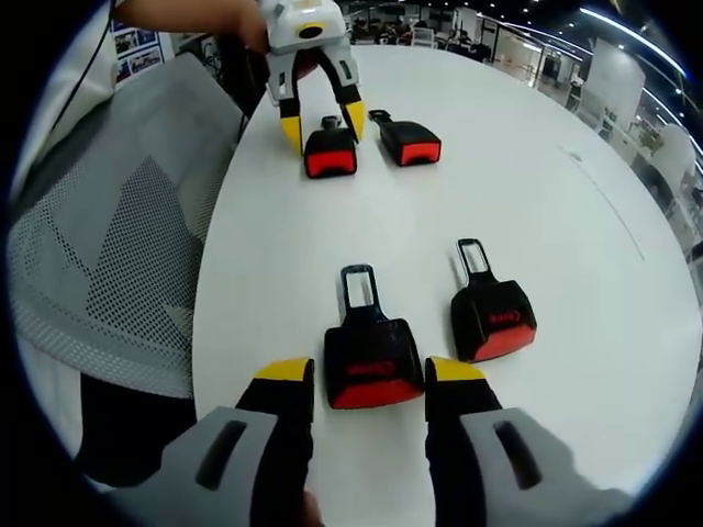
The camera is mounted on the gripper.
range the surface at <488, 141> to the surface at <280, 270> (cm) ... 36.7
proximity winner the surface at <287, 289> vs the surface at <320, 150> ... surface at <287, 289>
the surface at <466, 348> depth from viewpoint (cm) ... 12.5
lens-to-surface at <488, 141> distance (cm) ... 30.2
